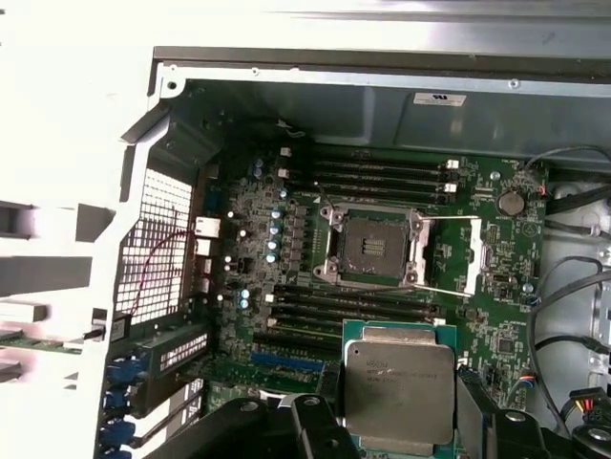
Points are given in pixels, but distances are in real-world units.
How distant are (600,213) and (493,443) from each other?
1.119 ft

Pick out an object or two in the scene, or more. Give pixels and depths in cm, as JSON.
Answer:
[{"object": "cpu", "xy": [400, 386], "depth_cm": 14.4}]

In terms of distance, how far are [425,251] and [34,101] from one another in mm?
457

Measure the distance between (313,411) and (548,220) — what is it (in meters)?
0.335

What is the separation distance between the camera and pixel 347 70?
210 millimetres

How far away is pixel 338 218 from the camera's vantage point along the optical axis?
356 millimetres

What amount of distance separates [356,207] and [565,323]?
21.4cm

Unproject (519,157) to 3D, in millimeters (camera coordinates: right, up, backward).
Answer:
(193, 71, -334)

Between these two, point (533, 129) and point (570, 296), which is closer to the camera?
point (533, 129)

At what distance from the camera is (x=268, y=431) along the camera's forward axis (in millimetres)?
102

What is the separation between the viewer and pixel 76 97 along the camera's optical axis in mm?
418

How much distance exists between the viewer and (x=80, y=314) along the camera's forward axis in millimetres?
413

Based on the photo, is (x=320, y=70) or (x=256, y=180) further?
(x=256, y=180)

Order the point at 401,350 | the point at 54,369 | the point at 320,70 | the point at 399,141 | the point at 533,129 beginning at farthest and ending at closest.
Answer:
the point at 54,369 → the point at 399,141 → the point at 533,129 → the point at 320,70 → the point at 401,350

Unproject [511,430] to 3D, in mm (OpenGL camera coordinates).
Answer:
(54, -50, -97)

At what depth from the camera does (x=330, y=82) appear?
0.694ft

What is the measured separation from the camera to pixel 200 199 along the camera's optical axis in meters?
0.358

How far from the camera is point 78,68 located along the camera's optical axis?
421mm
